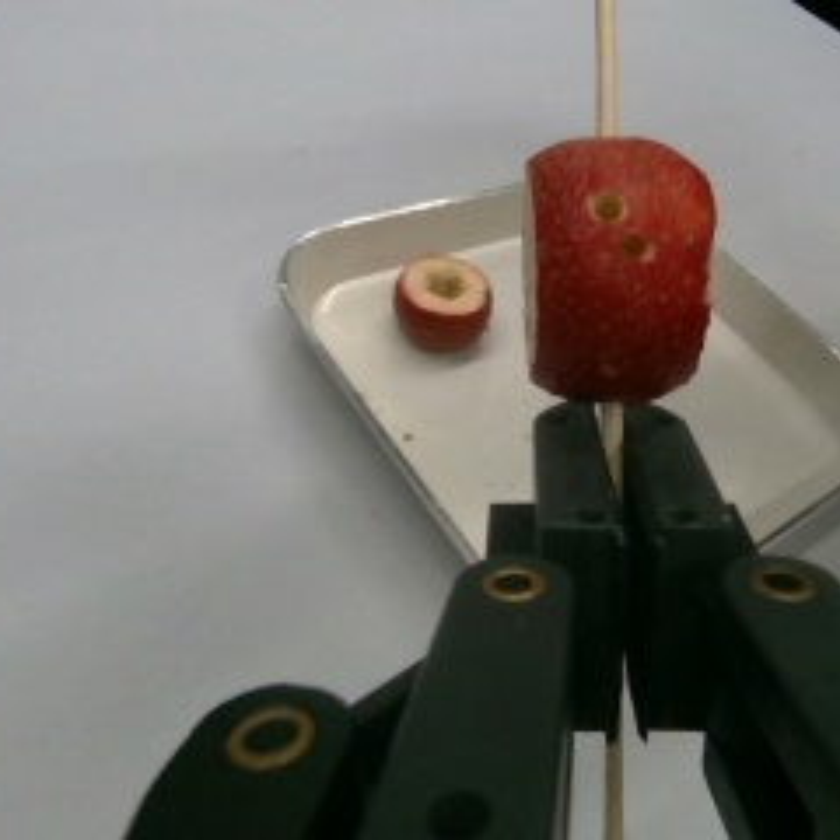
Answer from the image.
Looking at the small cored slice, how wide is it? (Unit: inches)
I'd put it at 1.1 inches.
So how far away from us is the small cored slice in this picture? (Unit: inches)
8.6 inches or so.
